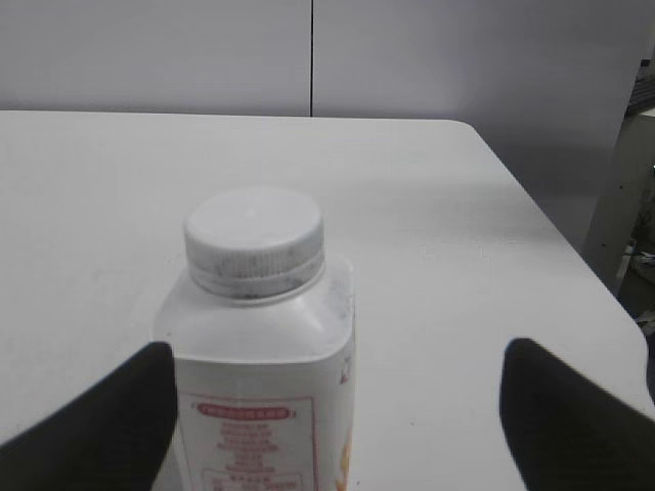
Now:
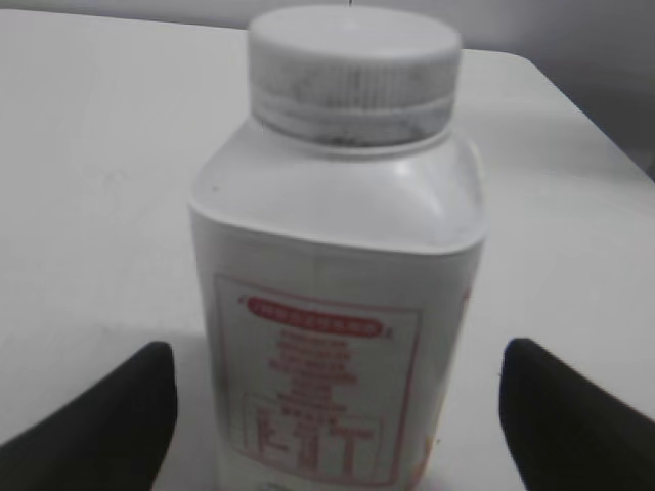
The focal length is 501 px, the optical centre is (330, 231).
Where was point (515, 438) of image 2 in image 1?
on the gripper
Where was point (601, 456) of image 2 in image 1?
on the gripper
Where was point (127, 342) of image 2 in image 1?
hidden
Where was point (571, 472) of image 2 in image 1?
on the gripper
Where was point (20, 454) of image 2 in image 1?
on the gripper
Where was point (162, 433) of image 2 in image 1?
on the gripper
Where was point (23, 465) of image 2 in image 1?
on the gripper
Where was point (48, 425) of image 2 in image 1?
on the gripper
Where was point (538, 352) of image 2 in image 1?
on the gripper
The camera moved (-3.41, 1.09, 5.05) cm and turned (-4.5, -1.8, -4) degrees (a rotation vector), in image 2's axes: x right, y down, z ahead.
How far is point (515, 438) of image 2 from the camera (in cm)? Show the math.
Same point in image 1: it moves with the camera, so can't triangulate
Depth by eye ~ 11.2 cm
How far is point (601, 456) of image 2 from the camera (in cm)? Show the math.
Same point in image 1: it moves with the camera, so can't triangulate
Depth by eye ~ 8.0 cm
